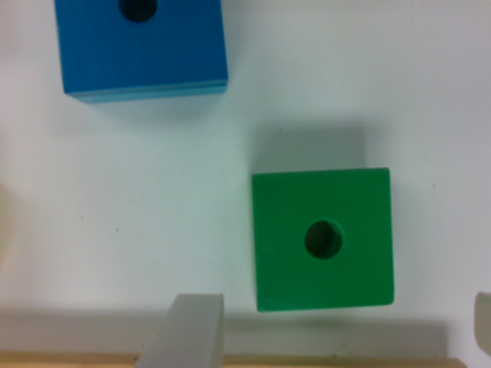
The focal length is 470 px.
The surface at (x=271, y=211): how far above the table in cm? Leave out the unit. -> 3.0
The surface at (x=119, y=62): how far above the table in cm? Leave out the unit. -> 3.0
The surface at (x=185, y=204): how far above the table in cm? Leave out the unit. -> 0.0
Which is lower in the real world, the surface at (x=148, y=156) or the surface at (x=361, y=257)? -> surface at (x=148, y=156)
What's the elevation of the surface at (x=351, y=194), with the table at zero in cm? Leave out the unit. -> 3.0
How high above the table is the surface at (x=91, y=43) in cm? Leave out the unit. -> 2.9
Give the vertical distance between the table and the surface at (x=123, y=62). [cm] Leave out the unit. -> 3.0
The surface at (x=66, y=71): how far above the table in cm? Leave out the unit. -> 2.9
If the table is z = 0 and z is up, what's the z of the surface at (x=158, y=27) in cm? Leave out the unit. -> 3.0
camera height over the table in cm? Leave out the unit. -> 23.1
